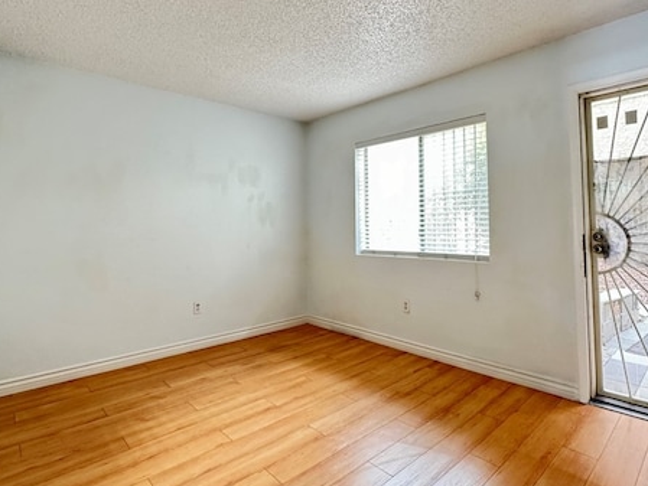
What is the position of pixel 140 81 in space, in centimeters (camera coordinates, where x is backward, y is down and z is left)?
(-323, -139, 154)

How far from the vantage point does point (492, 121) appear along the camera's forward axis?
2.67 m

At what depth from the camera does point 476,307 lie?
9.40 feet

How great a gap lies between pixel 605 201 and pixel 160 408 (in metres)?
3.14

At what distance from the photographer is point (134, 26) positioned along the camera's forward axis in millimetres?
2319

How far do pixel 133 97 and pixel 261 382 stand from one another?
2.59m

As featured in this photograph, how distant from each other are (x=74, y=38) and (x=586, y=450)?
3823 millimetres

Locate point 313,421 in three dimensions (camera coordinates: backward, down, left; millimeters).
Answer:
(-2310, 1025, 40)

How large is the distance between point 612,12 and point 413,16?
117 centimetres

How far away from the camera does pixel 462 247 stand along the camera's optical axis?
3.00 metres

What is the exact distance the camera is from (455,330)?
9.90 feet

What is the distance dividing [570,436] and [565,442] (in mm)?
79

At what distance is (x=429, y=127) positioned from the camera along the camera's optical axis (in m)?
3.13

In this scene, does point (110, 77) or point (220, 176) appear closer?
point (110, 77)

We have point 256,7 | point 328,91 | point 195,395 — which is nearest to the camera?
point 256,7

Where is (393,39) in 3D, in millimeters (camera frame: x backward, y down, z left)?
(-2349, -1367, -470)

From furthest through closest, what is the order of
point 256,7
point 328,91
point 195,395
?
point 328,91 → point 195,395 → point 256,7

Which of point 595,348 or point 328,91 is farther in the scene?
point 328,91

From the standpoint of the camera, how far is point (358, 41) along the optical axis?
2.39m

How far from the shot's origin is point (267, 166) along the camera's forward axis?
4.15 metres

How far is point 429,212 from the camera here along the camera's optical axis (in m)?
3.26

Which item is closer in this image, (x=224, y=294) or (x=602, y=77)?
(x=602, y=77)

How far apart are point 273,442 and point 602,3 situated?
3017mm
